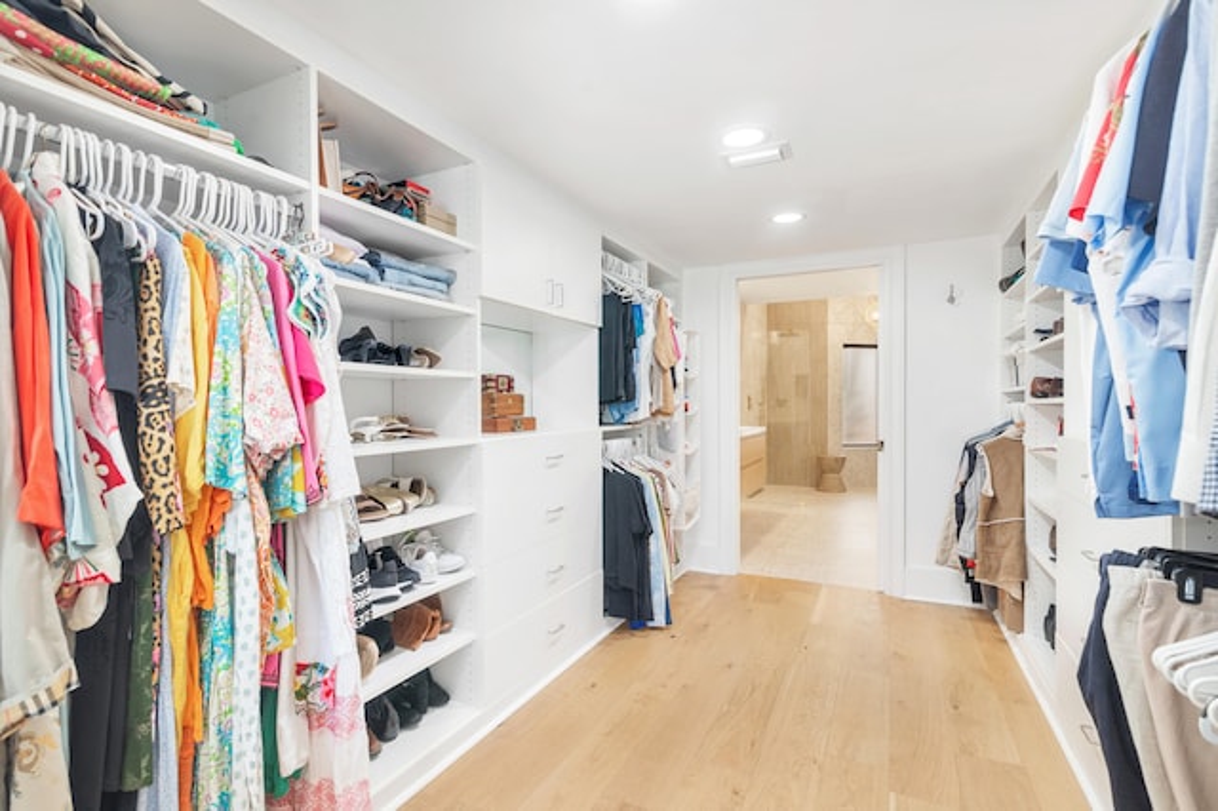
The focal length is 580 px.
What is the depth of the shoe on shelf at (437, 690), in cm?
213.7
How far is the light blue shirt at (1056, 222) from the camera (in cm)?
111.4
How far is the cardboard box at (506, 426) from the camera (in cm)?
243.2
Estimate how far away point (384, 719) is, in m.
1.87
